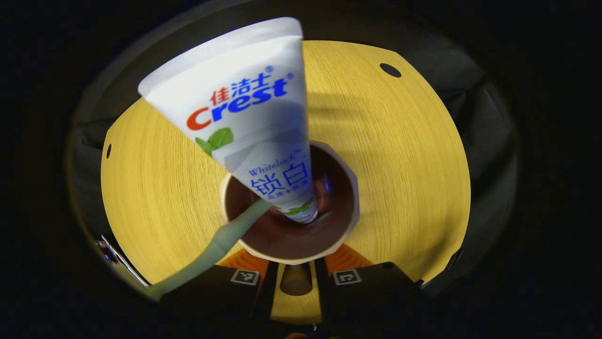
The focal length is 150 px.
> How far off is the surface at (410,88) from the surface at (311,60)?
21.9 cm
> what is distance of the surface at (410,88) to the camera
20.4 cm
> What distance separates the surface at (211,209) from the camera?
18.5 cm
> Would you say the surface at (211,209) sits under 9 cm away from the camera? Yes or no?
No
